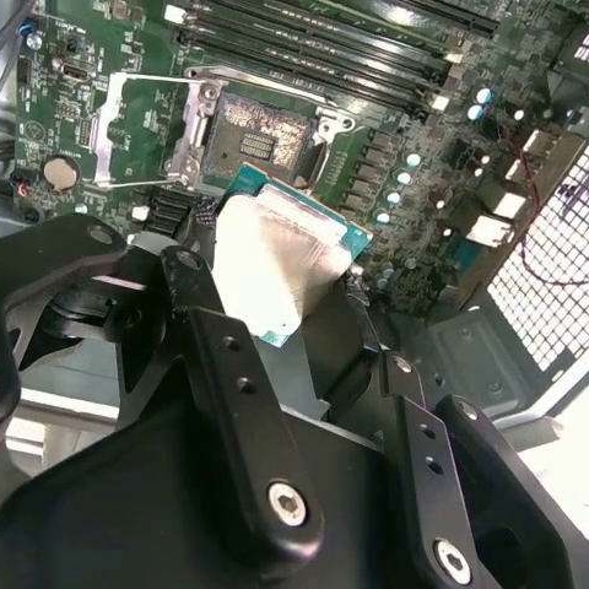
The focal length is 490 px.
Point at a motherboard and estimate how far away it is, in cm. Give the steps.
Location: (393, 109)
Edge pixels: (16, 157), (547, 157)
Span in pixels = 547 - 16 = 531 px
Actual span ≈ 31.9 cm
Distance = focal length · actual span / span in pixels = 490 · 31.9 / 531 = 29.4 cm
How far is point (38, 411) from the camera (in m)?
0.216
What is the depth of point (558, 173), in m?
0.268
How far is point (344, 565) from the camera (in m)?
0.065
